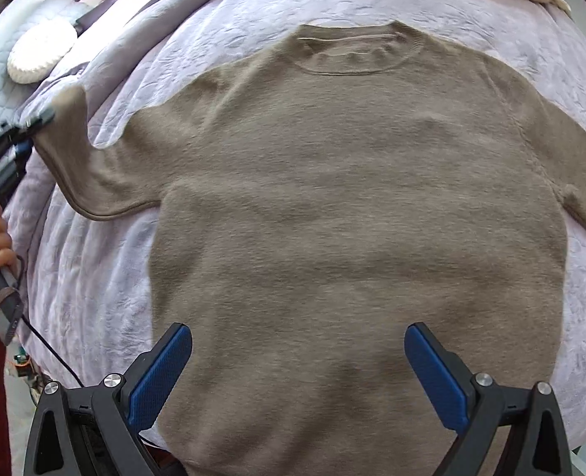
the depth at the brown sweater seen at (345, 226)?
Roughly 18.8 centimetres.
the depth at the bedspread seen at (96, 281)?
Roughly 27.3 centimetres.
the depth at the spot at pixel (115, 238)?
Roughly 27.3 centimetres.
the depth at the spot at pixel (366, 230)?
Roughly 18.3 centimetres.
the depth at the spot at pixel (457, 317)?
Roughly 14.6 centimetres.
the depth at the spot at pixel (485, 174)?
Roughly 16.2 centimetres.
